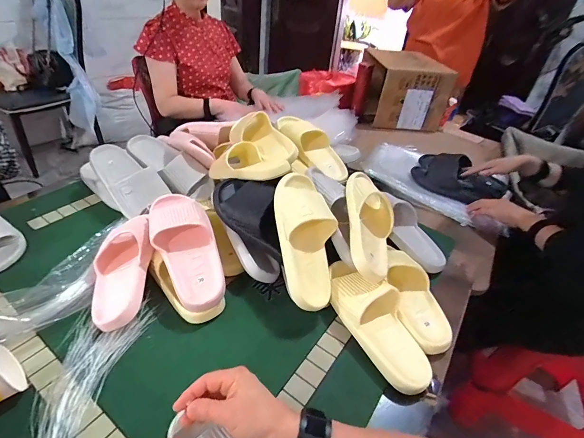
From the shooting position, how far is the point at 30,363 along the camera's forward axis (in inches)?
18.88

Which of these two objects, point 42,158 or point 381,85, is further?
point 42,158

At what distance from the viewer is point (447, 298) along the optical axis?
0.689m

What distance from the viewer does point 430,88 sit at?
49.02 inches

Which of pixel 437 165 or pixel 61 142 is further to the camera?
pixel 61 142

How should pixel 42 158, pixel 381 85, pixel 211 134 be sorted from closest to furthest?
pixel 211 134 → pixel 381 85 → pixel 42 158

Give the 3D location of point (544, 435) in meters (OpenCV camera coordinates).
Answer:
(0.805, 0.692, 1.037)

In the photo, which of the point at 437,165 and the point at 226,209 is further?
the point at 437,165

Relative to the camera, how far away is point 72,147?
7.655 ft

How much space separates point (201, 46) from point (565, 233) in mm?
1326

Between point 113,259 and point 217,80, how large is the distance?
99.7 centimetres

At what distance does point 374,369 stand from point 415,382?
2.38 inches

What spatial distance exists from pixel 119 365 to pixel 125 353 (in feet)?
0.059

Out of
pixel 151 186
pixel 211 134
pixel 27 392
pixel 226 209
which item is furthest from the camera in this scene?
pixel 211 134

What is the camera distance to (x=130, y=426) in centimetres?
43.4

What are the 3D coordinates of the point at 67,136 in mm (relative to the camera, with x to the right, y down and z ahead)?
(-1615, -594, 2335)

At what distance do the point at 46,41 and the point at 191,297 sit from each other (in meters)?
2.193

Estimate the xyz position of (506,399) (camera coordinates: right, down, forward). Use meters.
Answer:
(0.703, 0.591, 1.067)

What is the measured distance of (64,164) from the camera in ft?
7.144

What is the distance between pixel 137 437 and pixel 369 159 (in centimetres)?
87.8

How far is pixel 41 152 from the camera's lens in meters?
2.224

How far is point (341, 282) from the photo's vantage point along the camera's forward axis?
0.595 meters

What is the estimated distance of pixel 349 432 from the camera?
0.365m
